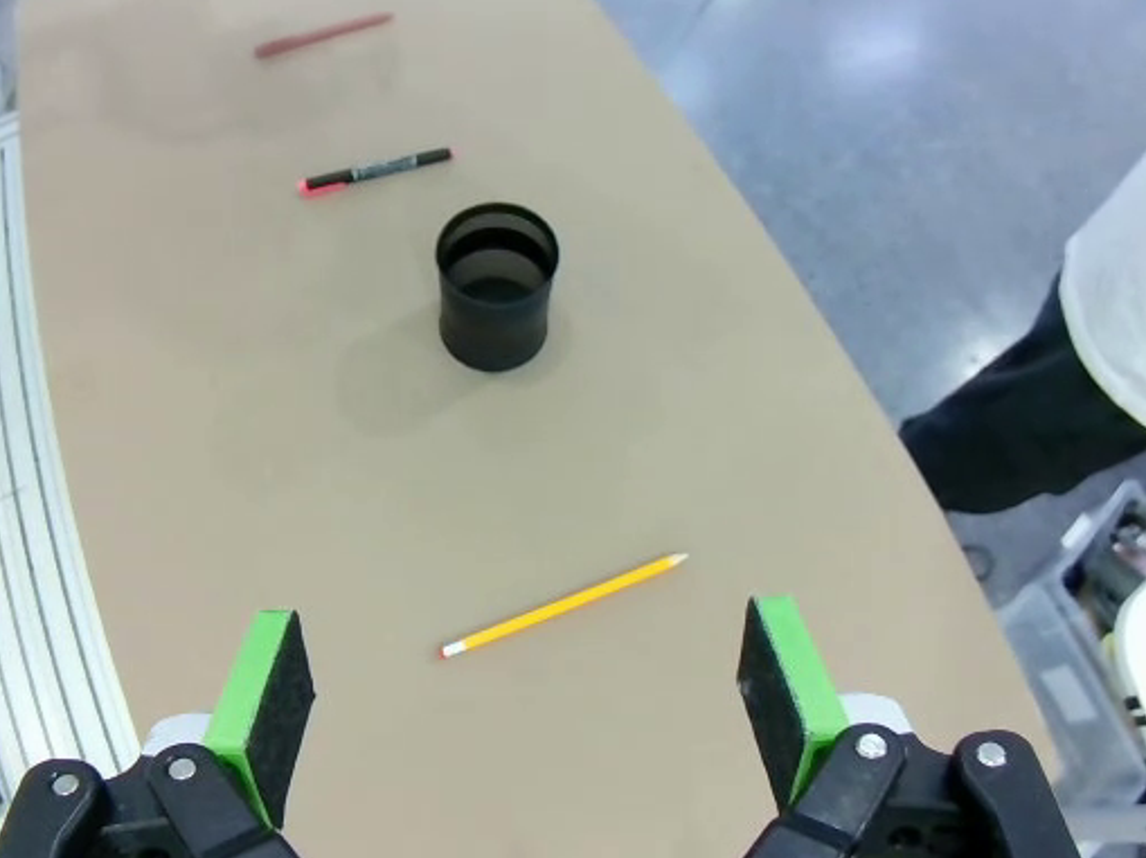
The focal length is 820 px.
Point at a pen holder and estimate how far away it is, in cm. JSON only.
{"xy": [498, 253], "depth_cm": 59.7}
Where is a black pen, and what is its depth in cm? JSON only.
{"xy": [318, 185], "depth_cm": 66.3}
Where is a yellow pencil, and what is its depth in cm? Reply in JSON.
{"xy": [663, 564], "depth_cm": 54.4}
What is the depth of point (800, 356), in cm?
62.1
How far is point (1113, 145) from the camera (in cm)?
212.9
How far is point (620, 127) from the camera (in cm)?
71.2
